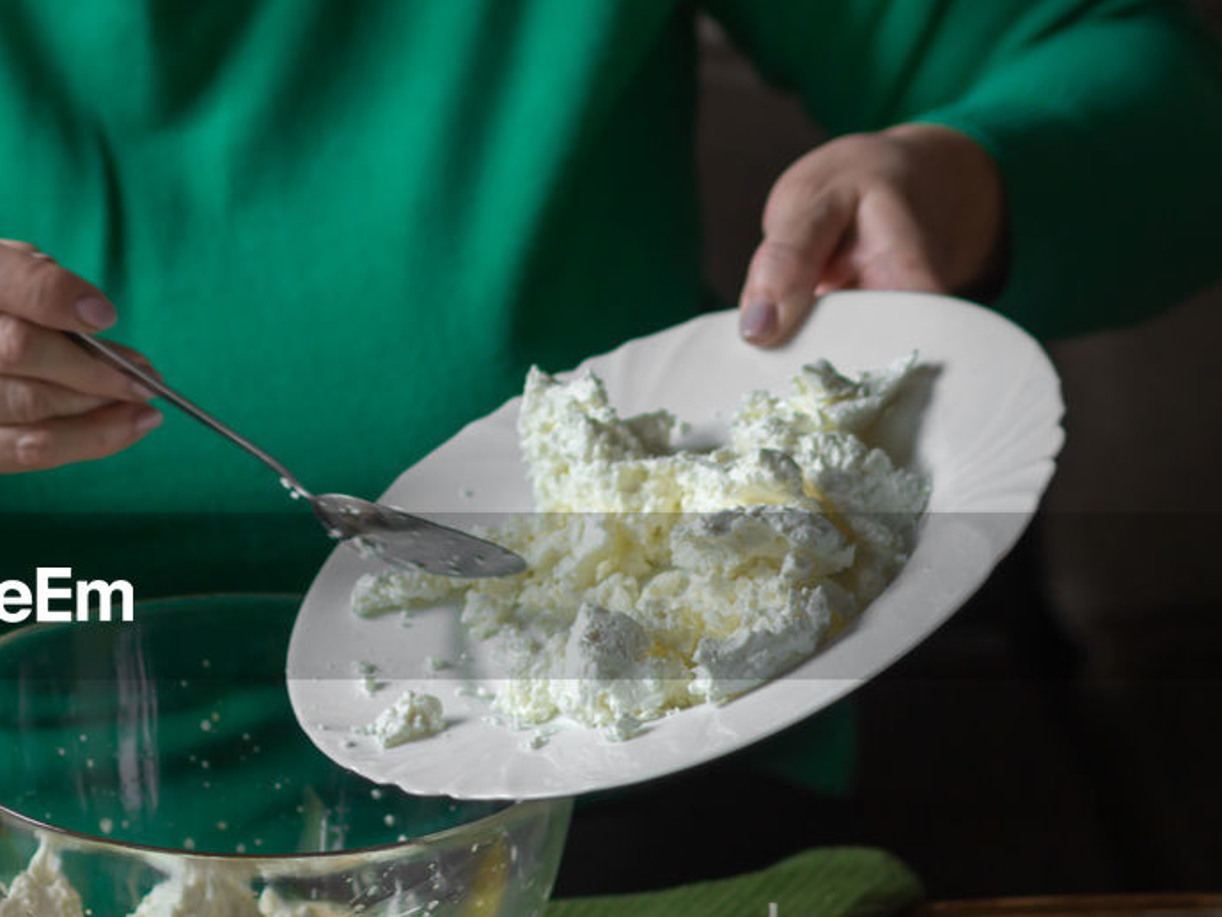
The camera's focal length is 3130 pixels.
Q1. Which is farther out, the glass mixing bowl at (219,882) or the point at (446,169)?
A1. The point at (446,169).

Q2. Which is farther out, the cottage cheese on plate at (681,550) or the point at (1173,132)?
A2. The point at (1173,132).

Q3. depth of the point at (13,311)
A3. 99 cm.

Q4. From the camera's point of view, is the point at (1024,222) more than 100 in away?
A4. No.

